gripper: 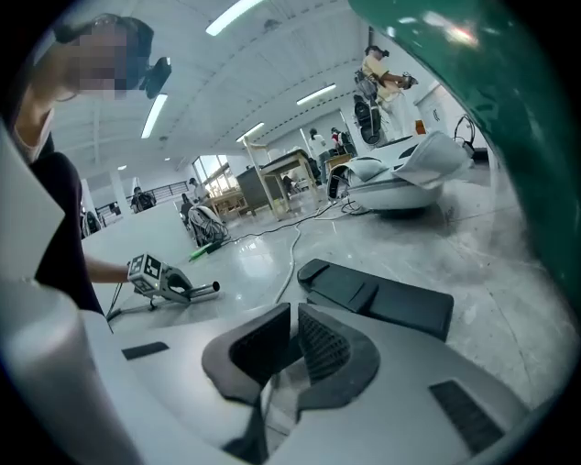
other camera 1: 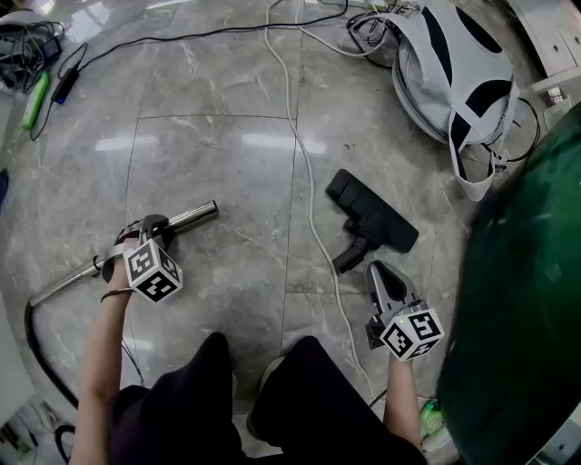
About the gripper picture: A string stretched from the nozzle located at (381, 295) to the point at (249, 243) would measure 701 millimetres.
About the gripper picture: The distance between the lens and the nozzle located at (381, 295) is 152 millimetres.
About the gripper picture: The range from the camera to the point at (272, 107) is 3415 millimetres.
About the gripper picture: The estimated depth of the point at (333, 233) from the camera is 458 millimetres.
